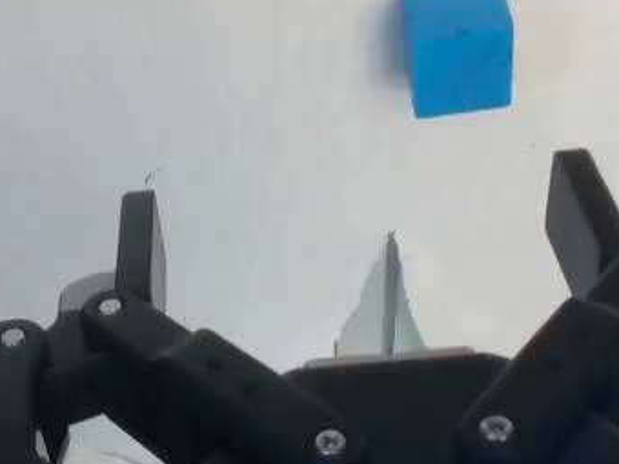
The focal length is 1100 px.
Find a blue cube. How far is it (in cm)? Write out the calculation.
Position in the image: (456, 44)
Opposite edges: (406, 52), (512, 36)
Size in pixels = sqrt((512 - 406)^2 + (52 - 36)^2) = 107 px
True size: about 5.1 cm
Depth = focal length * true size / size in pixels = 1100 * 5.1 / 107 = 52.4 cm
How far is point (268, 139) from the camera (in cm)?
64.8
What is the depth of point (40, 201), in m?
0.69
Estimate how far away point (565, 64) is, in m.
0.61
